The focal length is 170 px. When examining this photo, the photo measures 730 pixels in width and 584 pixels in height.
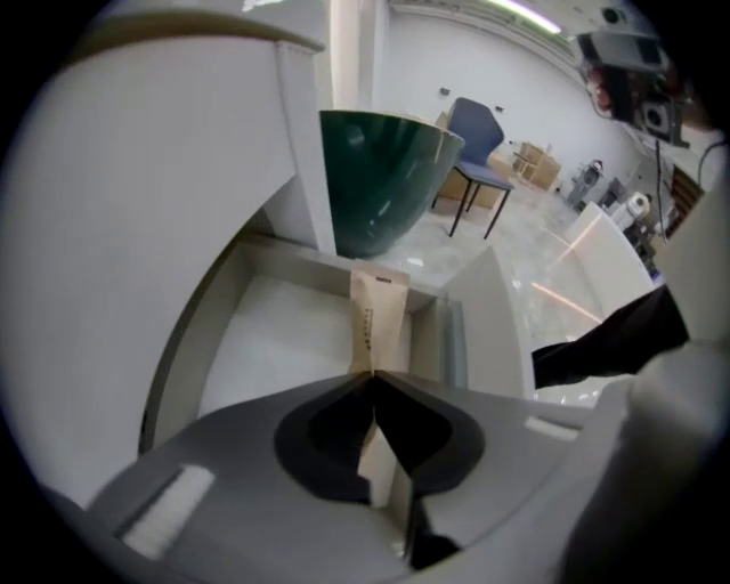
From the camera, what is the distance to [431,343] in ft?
0.55

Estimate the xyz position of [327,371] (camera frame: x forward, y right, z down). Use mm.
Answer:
(162, -41, 82)

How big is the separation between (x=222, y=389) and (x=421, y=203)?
563 mm

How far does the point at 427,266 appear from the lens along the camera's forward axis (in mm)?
952

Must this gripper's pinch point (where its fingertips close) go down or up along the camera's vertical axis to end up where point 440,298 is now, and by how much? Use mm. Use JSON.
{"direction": "up", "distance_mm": 44}

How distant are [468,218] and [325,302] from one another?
1.53 meters

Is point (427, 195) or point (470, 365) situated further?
point (427, 195)

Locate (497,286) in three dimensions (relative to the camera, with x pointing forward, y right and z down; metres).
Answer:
(0.122, 0.105, -0.003)

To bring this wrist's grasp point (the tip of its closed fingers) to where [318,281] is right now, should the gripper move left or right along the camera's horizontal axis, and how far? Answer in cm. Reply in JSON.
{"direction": "left", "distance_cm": 6.3}

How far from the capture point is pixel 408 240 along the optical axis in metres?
1.04

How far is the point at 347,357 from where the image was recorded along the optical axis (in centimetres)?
17.3

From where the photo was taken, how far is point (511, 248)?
1.16 metres

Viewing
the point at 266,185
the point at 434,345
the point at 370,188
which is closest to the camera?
the point at 266,185

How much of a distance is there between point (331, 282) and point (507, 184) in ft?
4.17

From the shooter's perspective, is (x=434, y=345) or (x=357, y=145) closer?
(x=434, y=345)

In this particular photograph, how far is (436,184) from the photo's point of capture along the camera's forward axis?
1.314 feet

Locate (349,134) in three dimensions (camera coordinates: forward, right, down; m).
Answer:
(0.222, -0.032, -0.254)

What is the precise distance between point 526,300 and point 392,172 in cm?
121.2

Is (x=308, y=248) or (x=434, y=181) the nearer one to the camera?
(x=308, y=248)

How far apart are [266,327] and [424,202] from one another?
1.651ft

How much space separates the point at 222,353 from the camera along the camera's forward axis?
0.455ft

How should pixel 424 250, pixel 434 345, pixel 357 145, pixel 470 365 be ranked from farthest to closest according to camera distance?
pixel 424 250 > pixel 357 145 > pixel 434 345 > pixel 470 365

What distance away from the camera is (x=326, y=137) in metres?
0.23

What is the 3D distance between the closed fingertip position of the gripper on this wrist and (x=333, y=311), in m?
0.10

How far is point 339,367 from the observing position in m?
0.17

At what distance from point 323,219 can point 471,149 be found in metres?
1.39

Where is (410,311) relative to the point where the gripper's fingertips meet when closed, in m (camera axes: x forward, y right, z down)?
(0.110, 0.045, -0.025)
